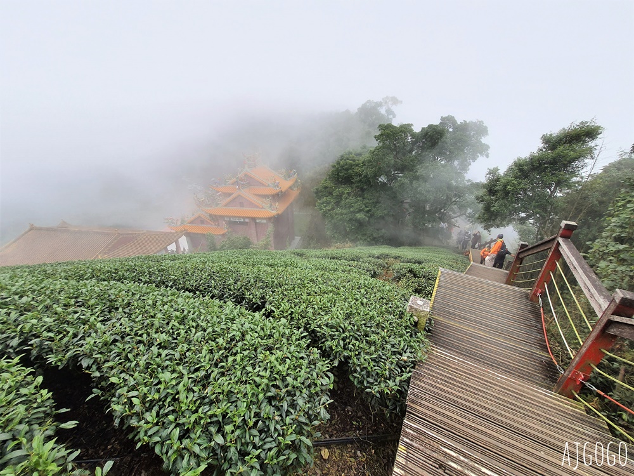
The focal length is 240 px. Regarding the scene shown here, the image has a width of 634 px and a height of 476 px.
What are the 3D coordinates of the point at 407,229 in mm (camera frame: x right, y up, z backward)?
(7027, 666, -18359)

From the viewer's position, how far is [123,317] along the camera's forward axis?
8.02ft

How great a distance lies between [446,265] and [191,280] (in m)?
6.94

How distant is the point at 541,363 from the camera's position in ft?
9.43

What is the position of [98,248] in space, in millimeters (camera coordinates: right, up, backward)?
(-16193, -776, -17500)

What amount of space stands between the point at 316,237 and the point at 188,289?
1970 centimetres

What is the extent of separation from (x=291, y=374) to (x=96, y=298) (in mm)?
2555

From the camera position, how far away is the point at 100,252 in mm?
17062

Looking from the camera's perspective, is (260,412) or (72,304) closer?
(260,412)

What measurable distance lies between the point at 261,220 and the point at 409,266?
15.7 m

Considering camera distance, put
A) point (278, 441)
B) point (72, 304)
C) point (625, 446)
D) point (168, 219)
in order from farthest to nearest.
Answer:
1. point (168, 219)
2. point (72, 304)
3. point (625, 446)
4. point (278, 441)

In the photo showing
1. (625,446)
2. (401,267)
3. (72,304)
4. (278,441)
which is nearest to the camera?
(278,441)

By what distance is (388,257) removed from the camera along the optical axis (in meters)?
8.77

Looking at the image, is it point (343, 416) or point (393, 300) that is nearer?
point (343, 416)

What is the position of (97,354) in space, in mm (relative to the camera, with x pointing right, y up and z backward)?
(-1878, -994, -2018)

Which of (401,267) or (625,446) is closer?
(625,446)

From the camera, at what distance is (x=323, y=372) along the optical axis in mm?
2281

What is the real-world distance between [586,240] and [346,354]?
32.5 ft

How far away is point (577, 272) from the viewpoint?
2.68 m

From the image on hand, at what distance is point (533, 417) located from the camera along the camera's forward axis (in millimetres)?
2141

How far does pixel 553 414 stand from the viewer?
217 cm

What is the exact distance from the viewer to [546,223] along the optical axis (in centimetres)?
966

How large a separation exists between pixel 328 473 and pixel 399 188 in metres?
15.1
